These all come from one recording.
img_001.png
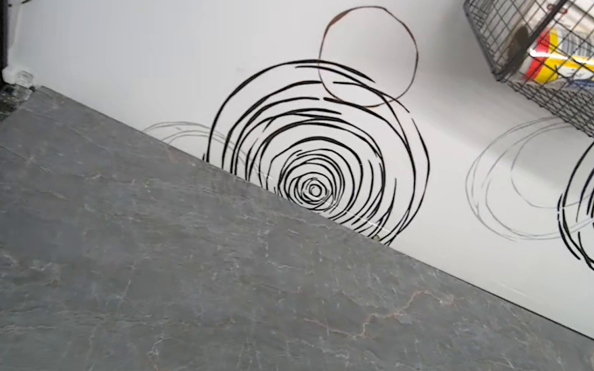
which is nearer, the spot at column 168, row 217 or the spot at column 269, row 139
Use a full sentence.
Of the spot at column 168, row 217 and the spot at column 269, row 139, the shallower in depth is the spot at column 168, row 217.
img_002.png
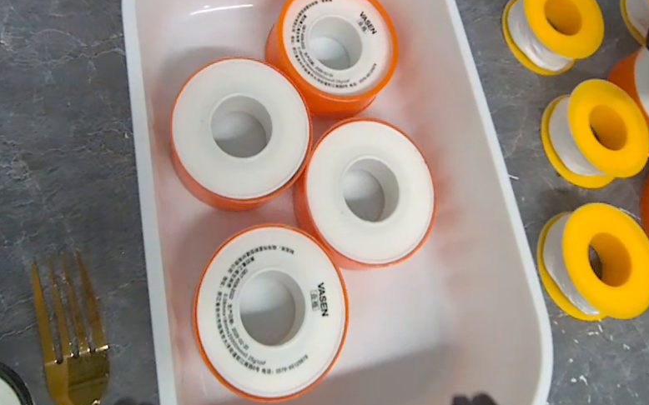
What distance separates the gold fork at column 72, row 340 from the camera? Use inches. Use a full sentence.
The gold fork at column 72, row 340 appears at a camera distance of 10.3 inches.
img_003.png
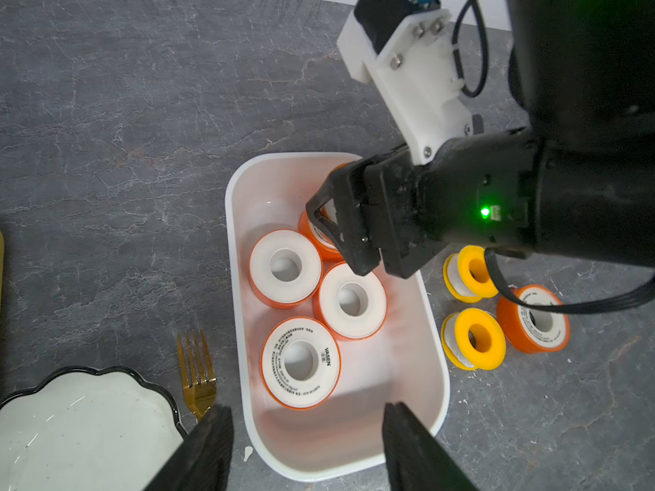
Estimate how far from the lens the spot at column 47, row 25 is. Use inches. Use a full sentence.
The photo places the spot at column 47, row 25 at a depth of 12.7 inches.
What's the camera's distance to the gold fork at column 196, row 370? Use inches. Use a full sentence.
Looking through the camera, the gold fork at column 196, row 370 is about 9.6 inches away.
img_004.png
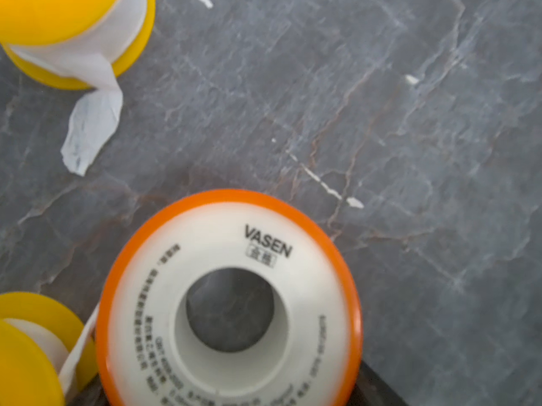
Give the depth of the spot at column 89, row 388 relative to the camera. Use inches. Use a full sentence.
Looking through the camera, the spot at column 89, row 388 is about 2.8 inches away.
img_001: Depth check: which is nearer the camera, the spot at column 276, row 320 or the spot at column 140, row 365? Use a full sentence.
Looking at the spot at column 276, row 320 and the spot at column 140, row 365, what sits nearer the lens is the spot at column 140, row 365.
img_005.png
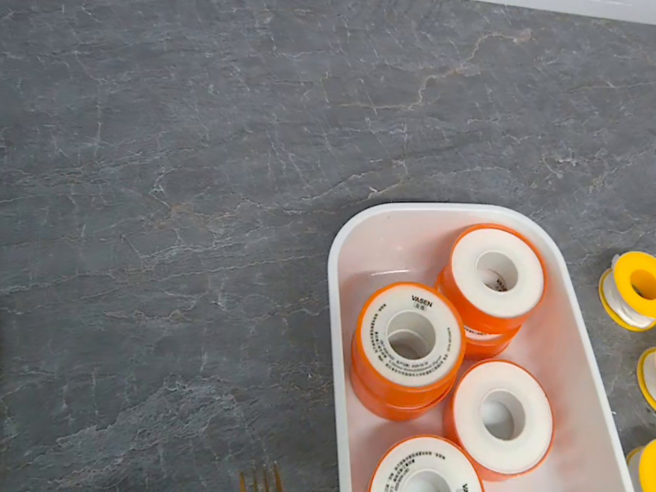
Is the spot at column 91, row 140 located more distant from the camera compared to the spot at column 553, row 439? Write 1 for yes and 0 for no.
1
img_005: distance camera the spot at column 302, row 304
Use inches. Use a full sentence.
The estimated depth of the spot at column 302, row 304 from the camera is 14.7 inches.
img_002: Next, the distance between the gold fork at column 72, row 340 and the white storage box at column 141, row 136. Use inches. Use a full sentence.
The estimated distance from the white storage box at column 141, row 136 to the gold fork at column 72, row 340 is 3.9 inches.
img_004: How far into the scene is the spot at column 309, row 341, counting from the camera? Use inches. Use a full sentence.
The camera is separated from the spot at column 309, row 341 by 2.9 inches.
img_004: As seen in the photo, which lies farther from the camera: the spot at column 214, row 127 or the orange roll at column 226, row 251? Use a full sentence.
Ranking the spot at column 214, row 127 and the orange roll at column 226, row 251 by depth, the farther comes out as the spot at column 214, row 127.
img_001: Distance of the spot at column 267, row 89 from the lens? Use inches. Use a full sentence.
The distance from the camera to the spot at column 267, row 89 comes out to 23.0 inches.
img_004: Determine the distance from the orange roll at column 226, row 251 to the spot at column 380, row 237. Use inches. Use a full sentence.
The actual distance between the orange roll at column 226, row 251 and the spot at column 380, row 237 is close to 2.5 inches.
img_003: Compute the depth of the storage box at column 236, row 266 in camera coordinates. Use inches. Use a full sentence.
The range from the camera to the storage box at column 236, row 266 is 8.9 inches.
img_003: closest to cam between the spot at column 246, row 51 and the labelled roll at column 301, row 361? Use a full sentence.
When the spot at column 246, row 51 and the labelled roll at column 301, row 361 are compared by distance to the camera, the closer is the labelled roll at column 301, row 361.
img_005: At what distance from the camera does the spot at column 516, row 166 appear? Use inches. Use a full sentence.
Relative to the camera, the spot at column 516, row 166 sits at a depth of 17.9 inches.
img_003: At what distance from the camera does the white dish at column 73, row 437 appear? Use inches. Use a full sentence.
The camera depth at the white dish at column 73, row 437 is 7.9 inches.
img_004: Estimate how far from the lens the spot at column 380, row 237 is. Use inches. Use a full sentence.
The distance between the lens and the spot at column 380, row 237 is 4.3 inches.
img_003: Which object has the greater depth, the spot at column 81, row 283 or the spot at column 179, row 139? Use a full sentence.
Of the spot at column 81, row 283 and the spot at column 179, row 139, the camera is farther from the spot at column 179, row 139.
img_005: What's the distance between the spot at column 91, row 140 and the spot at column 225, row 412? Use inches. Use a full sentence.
The actual distance between the spot at column 91, row 140 and the spot at column 225, row 412 is close to 9.1 inches.
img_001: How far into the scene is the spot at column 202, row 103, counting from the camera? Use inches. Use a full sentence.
The estimated depth of the spot at column 202, row 103 from the camera is 23.7 inches.
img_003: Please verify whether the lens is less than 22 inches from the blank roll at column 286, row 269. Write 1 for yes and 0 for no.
1
